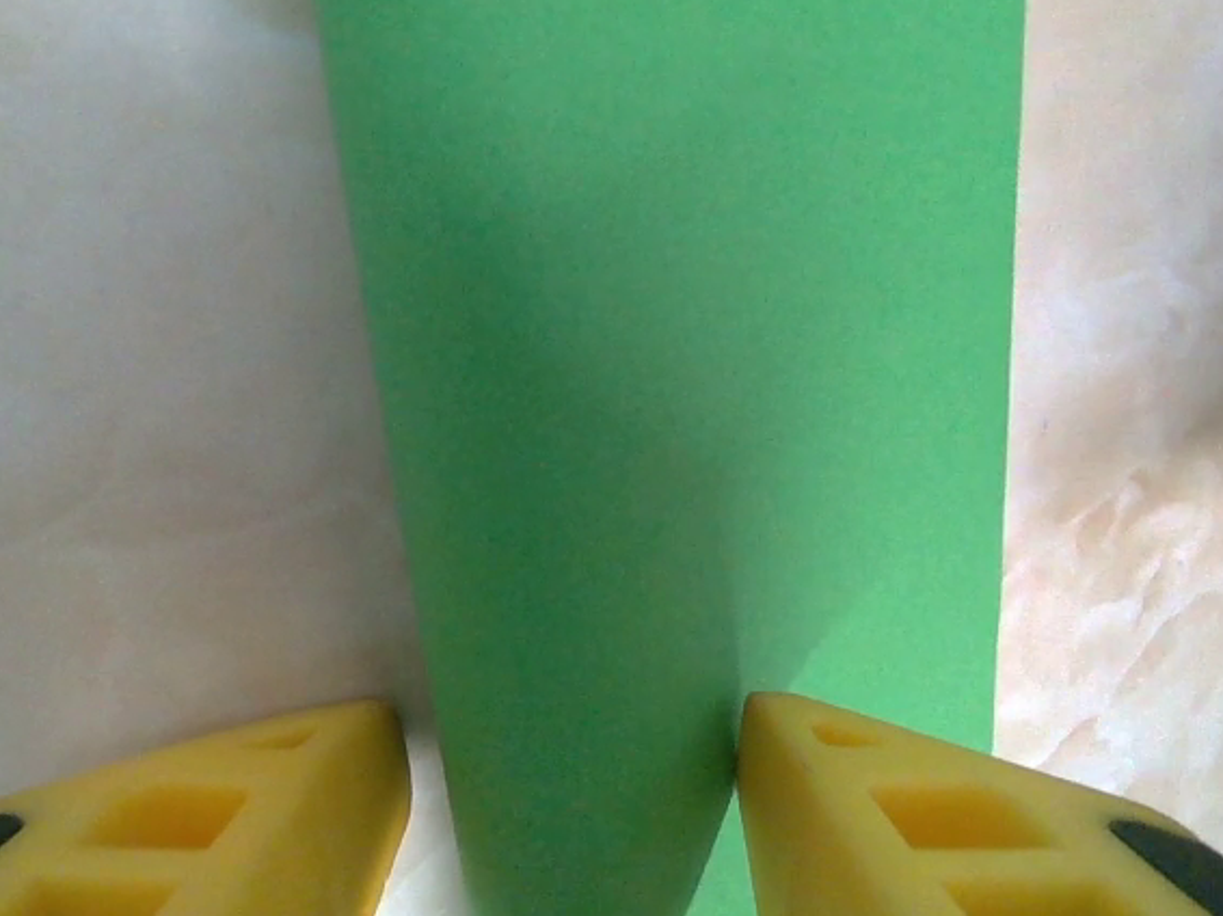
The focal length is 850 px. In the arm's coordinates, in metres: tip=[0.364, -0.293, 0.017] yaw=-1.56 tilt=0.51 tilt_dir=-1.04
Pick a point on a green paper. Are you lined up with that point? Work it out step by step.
Green paper: at (679, 150)
Spot straight below the gripper: (559, 732)
Error right in the image ≈ 0.012 m
Error up in the image ≈ 0.062 m
Image right, in the arm's axes = (cos(yaw), sin(yaw)) = (cos(-1.56), sin(-1.56)) = (0.011, -1.000)
Image up, in the arm's axes = (-sin(yaw), cos(yaw)) = (1.000, 0.011)
Move = error right × image right + error up × image up = 0.012 × (0.011, -1.000) + 0.062 × (1.000, 0.011) = (0.062, -0.011) m
Goal = tip + move = (0.364, -0.293) + (0.062, -0.011) = (0.426, -0.304) m
Distance to move = √(0.062² + (-0.011)²) = 0.063 m
Lined up (within 0.02 m)? 0.063 ≥ 0.02, so no
